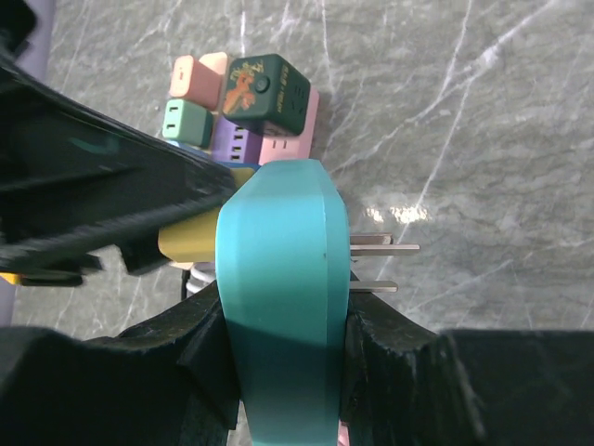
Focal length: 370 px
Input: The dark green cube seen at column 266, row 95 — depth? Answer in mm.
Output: 301 mm
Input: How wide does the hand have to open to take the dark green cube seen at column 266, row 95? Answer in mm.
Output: 73 mm
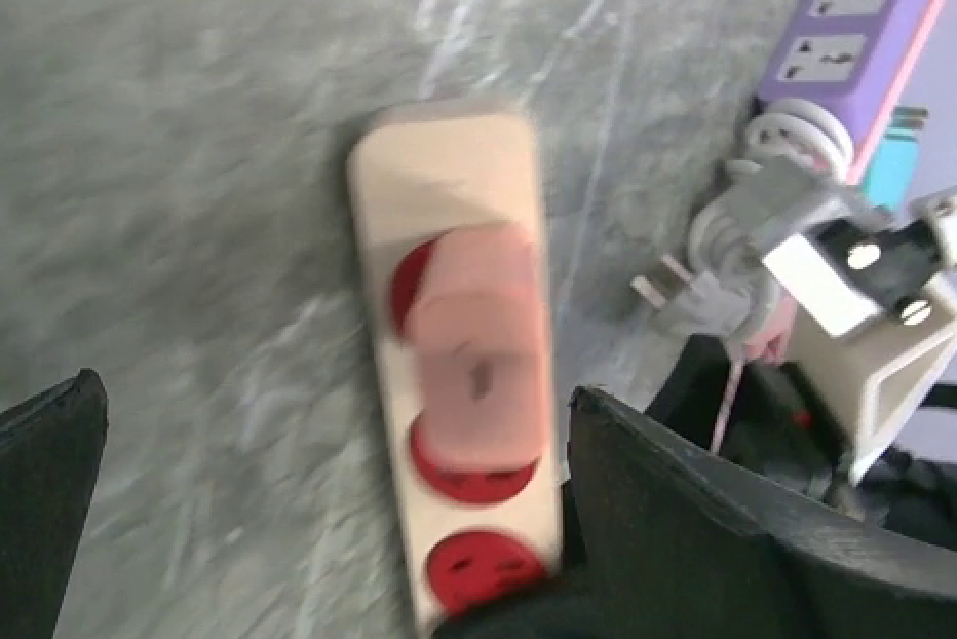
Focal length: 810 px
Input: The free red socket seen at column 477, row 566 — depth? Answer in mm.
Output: 238 mm
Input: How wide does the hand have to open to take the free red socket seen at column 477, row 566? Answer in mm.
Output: 33 mm
